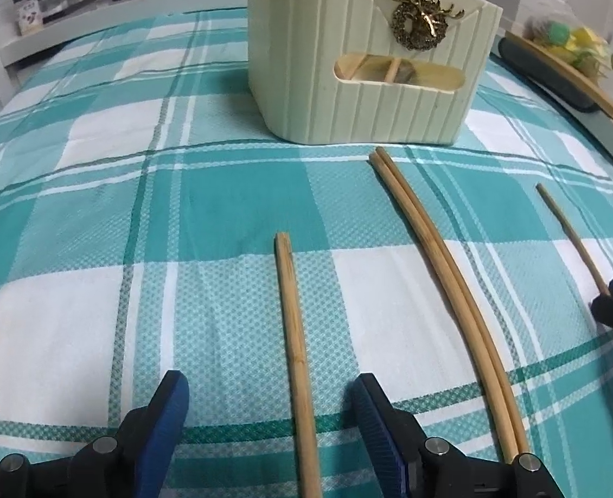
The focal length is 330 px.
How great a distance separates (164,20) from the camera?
463 millimetres

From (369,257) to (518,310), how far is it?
0.09 m

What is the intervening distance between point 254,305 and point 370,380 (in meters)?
0.06

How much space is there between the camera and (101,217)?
0.519 ft

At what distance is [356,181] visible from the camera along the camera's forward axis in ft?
0.64

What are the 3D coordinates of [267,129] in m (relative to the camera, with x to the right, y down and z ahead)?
(-0.025, -0.083, 0.221)

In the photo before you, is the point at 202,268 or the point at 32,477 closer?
the point at 32,477

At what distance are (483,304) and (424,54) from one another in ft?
0.49

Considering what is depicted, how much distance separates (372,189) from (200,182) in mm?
97

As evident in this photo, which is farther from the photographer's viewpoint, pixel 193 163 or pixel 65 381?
pixel 193 163

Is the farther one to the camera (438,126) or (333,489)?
(438,126)

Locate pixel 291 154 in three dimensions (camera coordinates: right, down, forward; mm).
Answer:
(-9, -60, 205)

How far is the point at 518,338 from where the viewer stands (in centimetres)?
13.7

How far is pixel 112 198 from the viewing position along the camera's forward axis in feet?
0.55

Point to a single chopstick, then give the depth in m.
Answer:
(295, 327), 0.128 m

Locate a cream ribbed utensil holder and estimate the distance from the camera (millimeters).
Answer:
(368, 82), 185 millimeters

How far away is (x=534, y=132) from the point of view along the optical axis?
1.021 feet

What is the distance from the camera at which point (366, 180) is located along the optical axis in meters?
0.20

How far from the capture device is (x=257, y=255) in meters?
0.15
